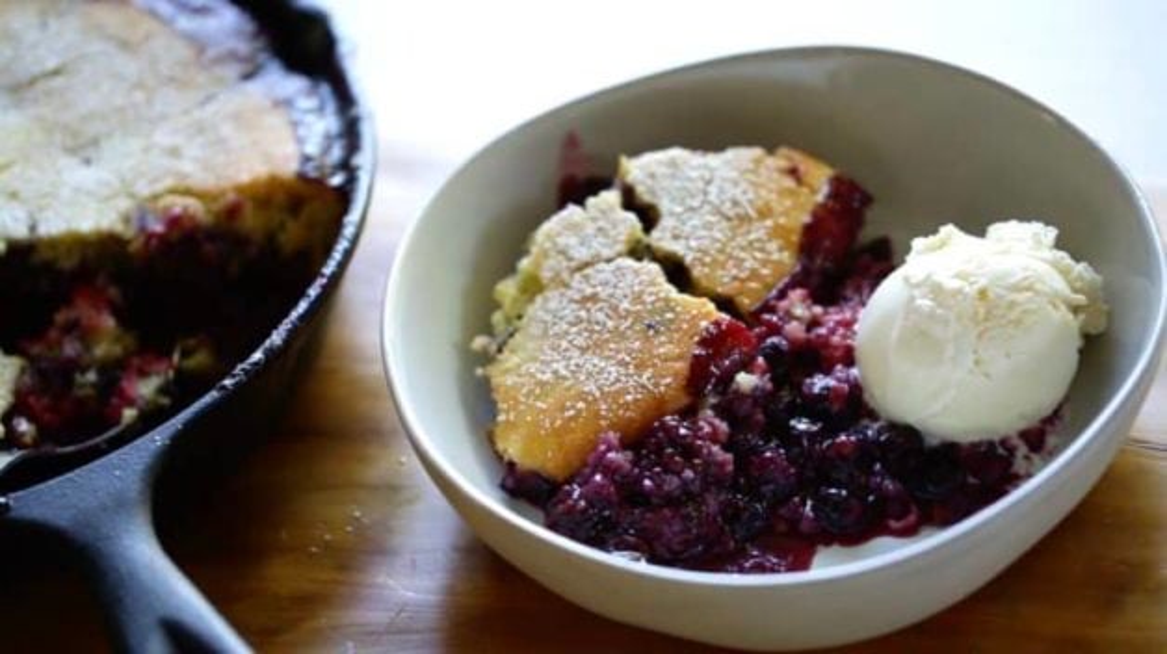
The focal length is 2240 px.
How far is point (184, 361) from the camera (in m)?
0.545
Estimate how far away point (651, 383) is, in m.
0.485
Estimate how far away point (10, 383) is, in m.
0.538
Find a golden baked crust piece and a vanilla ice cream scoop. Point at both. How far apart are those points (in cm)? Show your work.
Golden baked crust piece: at (593, 365), depth ≈ 49.3 cm
Vanilla ice cream scoop: at (978, 331), depth ≈ 46.9 cm
Gap across the image ≈ 8.1 cm
Depth gap = 49.3 − 46.9 = 2.4 cm
Distance = √(gap across the image² + depth gap²) = √(8.1² + 2.4²) = 8.4 cm
